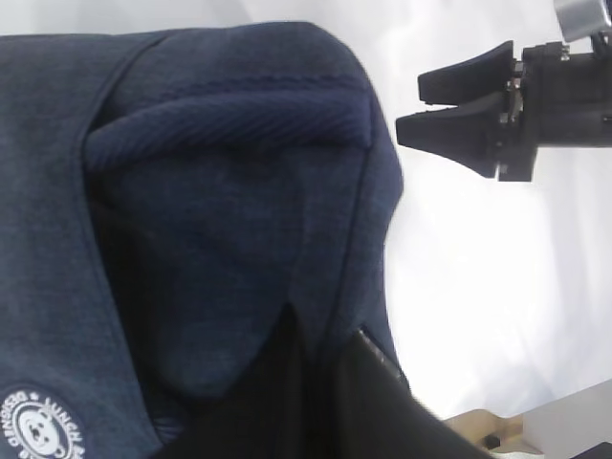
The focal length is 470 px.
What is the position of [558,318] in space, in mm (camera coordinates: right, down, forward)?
(319, 133, 599)

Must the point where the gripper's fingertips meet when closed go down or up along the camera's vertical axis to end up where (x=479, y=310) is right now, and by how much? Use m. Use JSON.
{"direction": "down", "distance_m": 0.076}

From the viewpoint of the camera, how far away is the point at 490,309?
0.538m

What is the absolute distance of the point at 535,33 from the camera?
0.561m

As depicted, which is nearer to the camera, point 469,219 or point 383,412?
point 383,412

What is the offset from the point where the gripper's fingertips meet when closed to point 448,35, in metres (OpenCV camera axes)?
(0.148, -0.219, 0.379)

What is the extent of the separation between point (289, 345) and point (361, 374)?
0.054 feet

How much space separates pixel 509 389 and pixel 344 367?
55.2cm

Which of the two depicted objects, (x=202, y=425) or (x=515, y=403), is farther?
(x=515, y=403)

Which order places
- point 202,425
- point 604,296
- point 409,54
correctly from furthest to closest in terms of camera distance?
point 604,296 → point 409,54 → point 202,425

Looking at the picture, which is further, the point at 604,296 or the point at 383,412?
the point at 604,296

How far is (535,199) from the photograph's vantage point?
57.5 cm

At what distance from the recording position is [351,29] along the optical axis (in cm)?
43.8

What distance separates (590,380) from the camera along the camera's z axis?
0.635 metres

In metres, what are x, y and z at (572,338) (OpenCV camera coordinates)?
(0.344, 0.161, 0.614)

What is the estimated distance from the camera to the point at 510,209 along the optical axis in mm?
554

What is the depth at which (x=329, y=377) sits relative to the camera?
0.285 ft

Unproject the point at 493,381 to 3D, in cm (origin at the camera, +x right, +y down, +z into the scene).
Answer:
(21.5, 19.1, 54.2)

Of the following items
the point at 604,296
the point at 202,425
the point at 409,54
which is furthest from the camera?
the point at 604,296

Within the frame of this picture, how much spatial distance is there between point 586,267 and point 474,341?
0.222 meters

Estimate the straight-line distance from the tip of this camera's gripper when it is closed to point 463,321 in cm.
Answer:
44.0

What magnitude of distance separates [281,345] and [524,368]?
0.567 meters

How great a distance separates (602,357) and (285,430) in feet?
2.400

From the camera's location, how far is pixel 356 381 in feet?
0.267

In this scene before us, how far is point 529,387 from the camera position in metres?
0.573

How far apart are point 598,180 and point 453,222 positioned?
0.892 ft

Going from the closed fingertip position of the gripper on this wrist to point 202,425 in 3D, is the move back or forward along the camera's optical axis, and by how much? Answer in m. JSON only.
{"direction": "back", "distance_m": 0.051}
